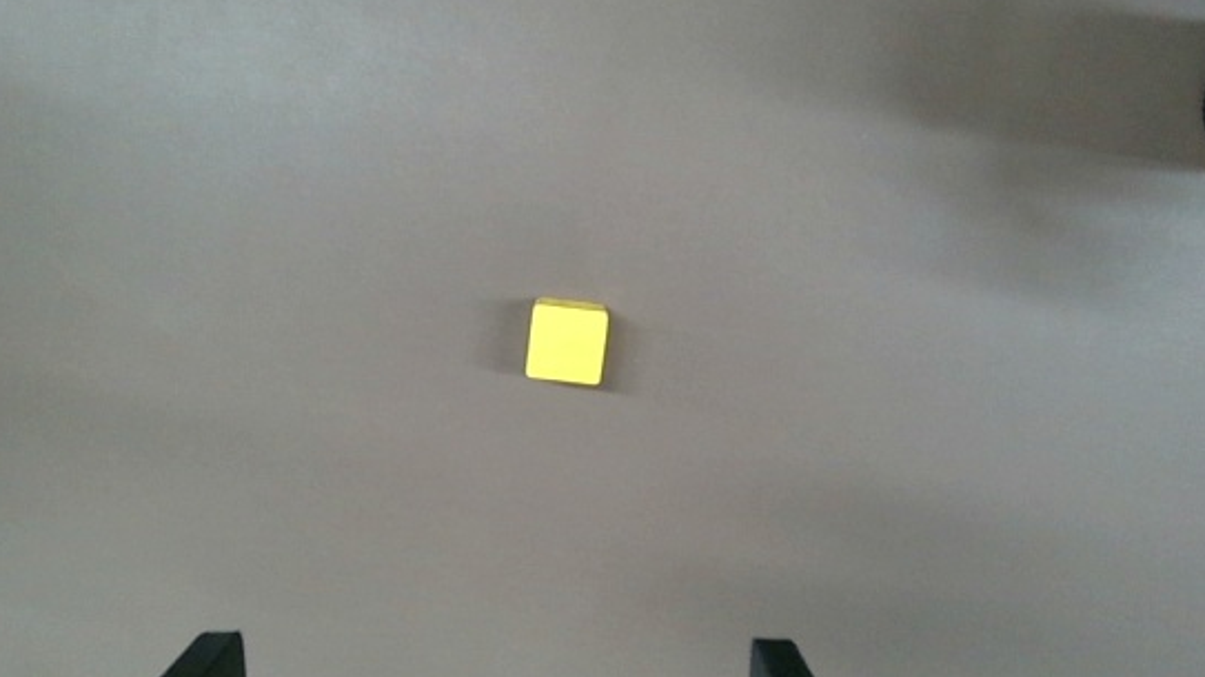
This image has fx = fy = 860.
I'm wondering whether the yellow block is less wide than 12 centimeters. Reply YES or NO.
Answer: YES.
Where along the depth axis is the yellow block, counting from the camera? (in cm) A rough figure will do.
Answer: Approximately 58 centimeters.
